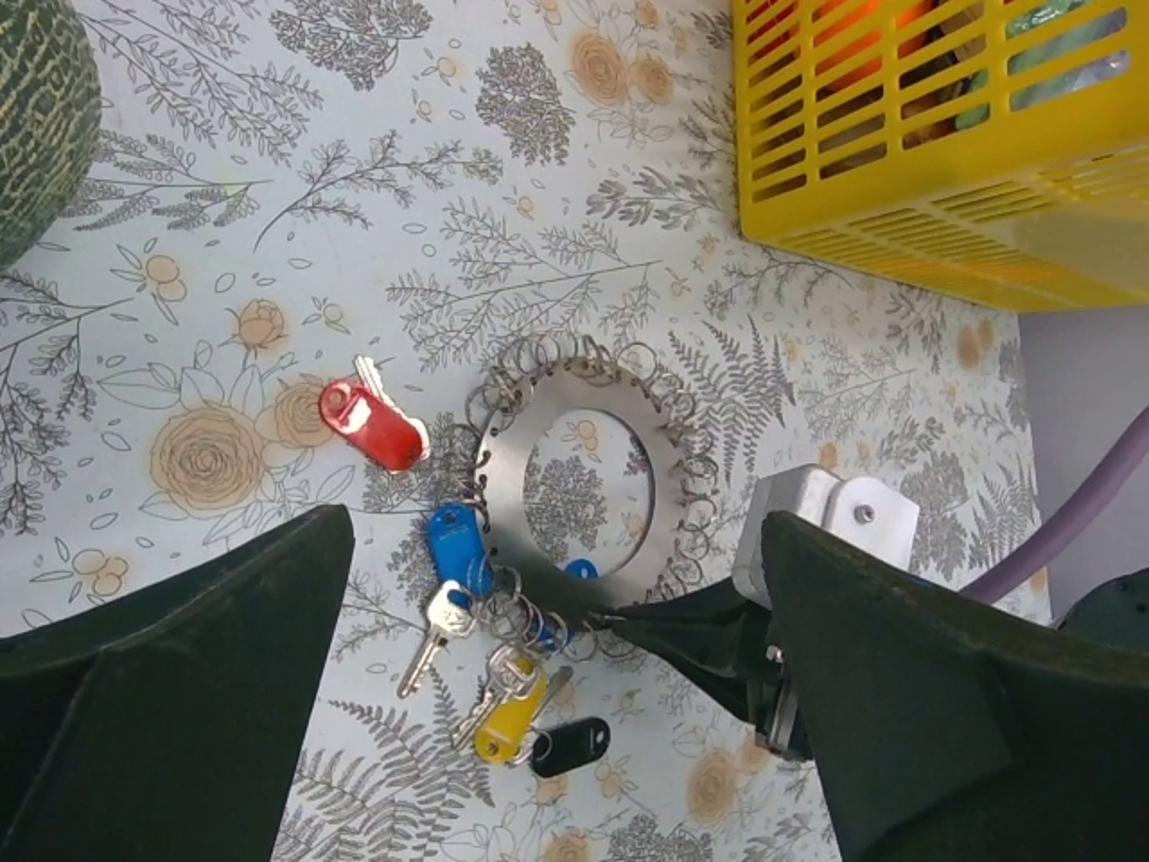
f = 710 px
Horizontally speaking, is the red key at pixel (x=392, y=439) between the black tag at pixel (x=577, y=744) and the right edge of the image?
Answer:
no
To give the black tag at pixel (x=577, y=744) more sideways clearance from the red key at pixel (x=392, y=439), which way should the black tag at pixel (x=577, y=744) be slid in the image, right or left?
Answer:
right
